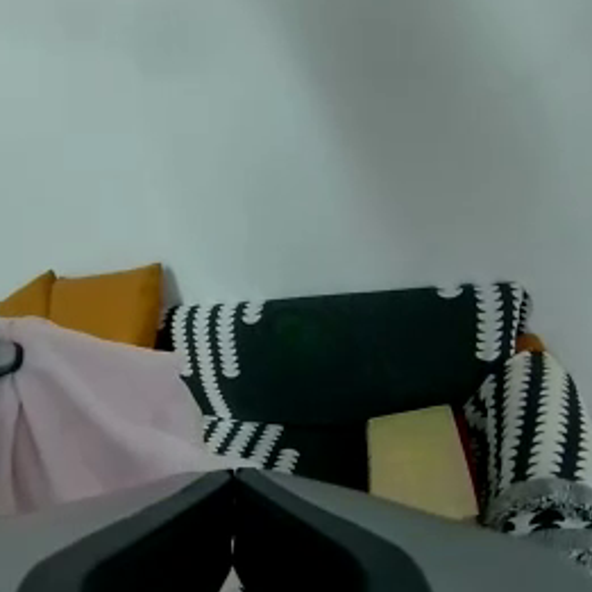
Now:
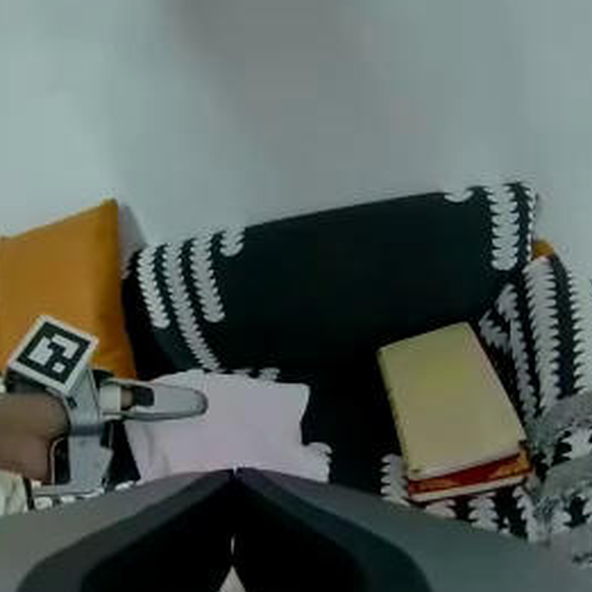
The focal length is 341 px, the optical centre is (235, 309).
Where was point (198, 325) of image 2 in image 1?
[216, 378]
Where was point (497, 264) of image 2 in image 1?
[481, 355]
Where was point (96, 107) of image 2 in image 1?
[157, 192]
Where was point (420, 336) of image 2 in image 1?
[406, 413]
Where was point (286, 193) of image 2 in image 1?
[301, 280]
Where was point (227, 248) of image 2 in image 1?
[248, 316]
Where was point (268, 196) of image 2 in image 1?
[291, 276]
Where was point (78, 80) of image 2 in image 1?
[145, 168]
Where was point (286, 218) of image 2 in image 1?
[301, 297]
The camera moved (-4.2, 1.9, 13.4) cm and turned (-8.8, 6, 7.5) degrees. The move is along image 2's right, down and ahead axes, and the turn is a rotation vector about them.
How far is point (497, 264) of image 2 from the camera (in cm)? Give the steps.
In image 1: (481, 355)
Lens distortion: too large to triangulate
Estimated depth ≈ 54.9 cm
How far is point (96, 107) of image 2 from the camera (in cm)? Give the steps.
In image 1: (157, 192)
Lens distortion: too large to triangulate
Estimated depth ≈ 54.6 cm
